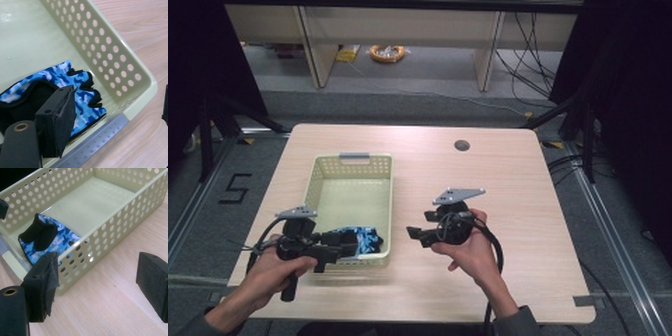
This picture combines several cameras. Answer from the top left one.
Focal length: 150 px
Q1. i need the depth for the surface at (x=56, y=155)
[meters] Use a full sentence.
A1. The camera sees the surface at (x=56, y=155) at a depth of 0.070 m.

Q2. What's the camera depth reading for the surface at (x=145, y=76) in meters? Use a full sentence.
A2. From the viewpoint of this photo, the surface at (x=145, y=76) is 0.167 m away.

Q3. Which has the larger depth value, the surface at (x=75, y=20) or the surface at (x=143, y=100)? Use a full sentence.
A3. Of the surface at (x=75, y=20) and the surface at (x=143, y=100), the more distant from the viewpoint is the surface at (x=75, y=20).

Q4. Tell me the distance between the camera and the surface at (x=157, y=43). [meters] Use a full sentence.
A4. In camera coordinates, the surface at (x=157, y=43) has a depth of 0.348 m.

